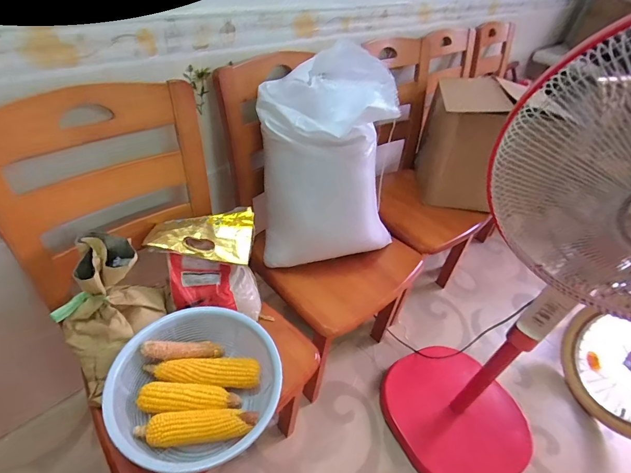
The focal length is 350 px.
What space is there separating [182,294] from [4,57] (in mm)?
499

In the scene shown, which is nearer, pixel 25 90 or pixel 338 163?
pixel 25 90

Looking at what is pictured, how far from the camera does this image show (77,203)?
2.141 feet

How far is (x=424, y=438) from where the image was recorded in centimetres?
103.8

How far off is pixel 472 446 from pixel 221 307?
847 mm

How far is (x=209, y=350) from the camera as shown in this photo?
70.4cm

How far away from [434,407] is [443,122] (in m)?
0.863

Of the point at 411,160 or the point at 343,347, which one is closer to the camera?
the point at 343,347

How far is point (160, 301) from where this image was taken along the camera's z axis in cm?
73.7

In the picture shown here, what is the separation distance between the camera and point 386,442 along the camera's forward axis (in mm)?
1032

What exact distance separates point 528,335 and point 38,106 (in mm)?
1046

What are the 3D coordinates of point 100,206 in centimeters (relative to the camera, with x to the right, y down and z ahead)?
(-43.7, -6.2, 69.0)

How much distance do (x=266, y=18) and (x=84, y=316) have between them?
76.5cm

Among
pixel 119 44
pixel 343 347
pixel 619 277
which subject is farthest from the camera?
pixel 343 347

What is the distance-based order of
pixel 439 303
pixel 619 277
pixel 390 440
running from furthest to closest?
pixel 439 303 > pixel 390 440 > pixel 619 277

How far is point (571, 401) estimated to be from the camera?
118.2cm

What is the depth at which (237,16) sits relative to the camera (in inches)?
30.16

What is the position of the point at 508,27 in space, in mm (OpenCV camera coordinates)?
(835, -913, 1597)

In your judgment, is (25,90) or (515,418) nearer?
(25,90)

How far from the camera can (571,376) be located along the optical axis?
117.0 centimetres

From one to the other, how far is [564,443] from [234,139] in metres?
1.278

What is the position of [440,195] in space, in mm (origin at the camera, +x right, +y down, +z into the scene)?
(432, -145, 1266)

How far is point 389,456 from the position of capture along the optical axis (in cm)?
100.9
